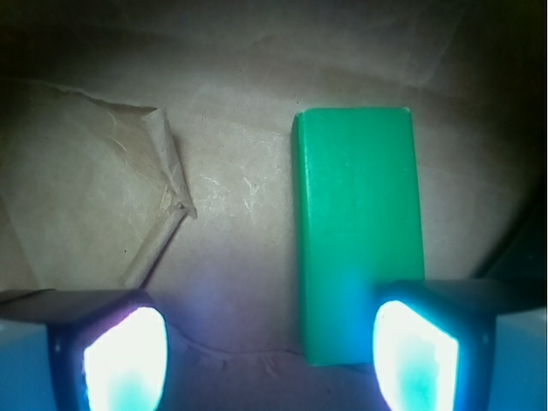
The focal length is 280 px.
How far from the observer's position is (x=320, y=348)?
62mm

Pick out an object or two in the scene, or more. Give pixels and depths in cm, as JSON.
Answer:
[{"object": "green block", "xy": [355, 230], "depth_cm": 6.3}]

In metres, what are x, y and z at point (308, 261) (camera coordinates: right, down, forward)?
(0.011, 0.012, 0.063)

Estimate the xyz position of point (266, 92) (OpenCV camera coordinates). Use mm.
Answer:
(2, -32, 76)

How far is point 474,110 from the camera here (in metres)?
0.076

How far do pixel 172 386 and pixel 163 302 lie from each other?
2.2cm

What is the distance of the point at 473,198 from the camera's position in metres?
0.074

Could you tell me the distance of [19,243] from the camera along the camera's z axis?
2.85 inches

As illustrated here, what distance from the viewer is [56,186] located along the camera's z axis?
74mm

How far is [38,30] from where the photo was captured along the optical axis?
0.077 m

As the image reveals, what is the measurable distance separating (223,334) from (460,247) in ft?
0.218

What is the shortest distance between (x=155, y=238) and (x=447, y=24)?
0.105 meters

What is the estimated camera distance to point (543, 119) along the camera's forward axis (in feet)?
0.247

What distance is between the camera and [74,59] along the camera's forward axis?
7.6 cm
